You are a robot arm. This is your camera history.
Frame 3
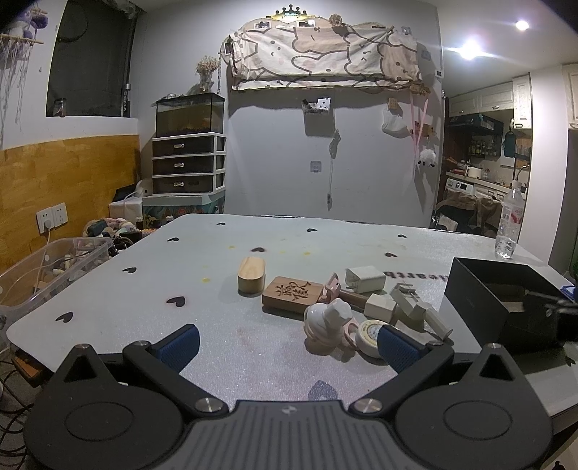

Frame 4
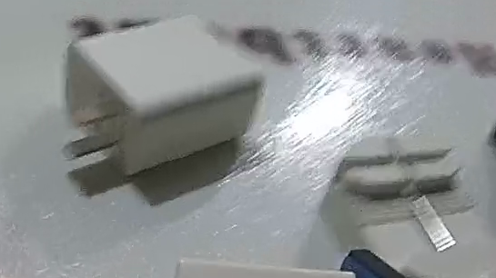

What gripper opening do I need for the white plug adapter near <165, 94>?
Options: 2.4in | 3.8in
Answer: 2.4in
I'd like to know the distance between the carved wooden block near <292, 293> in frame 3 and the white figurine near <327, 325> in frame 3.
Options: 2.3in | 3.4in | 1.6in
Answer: 3.4in
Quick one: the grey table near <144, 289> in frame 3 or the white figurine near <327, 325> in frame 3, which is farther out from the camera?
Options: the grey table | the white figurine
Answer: the grey table
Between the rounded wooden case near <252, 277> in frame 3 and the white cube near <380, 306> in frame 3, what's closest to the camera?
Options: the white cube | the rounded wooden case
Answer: the white cube
